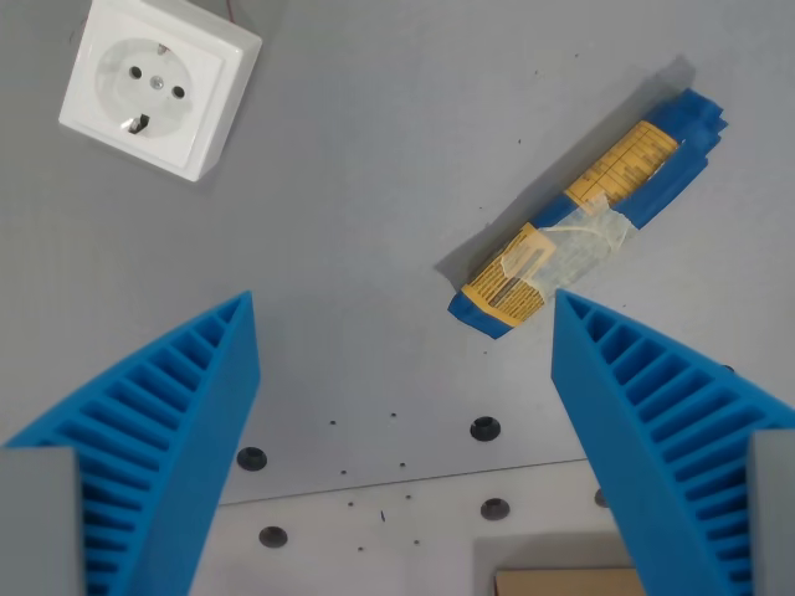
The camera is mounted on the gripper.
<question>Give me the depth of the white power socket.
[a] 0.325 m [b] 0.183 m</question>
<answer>a</answer>
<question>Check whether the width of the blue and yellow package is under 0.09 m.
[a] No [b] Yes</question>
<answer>b</answer>
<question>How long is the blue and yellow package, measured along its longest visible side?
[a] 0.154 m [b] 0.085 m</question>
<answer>a</answer>
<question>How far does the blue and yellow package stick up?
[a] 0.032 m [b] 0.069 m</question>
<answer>a</answer>
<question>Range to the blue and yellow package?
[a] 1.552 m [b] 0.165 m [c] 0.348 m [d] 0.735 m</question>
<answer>c</answer>
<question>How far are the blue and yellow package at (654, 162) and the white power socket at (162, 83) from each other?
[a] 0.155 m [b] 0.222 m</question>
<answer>b</answer>
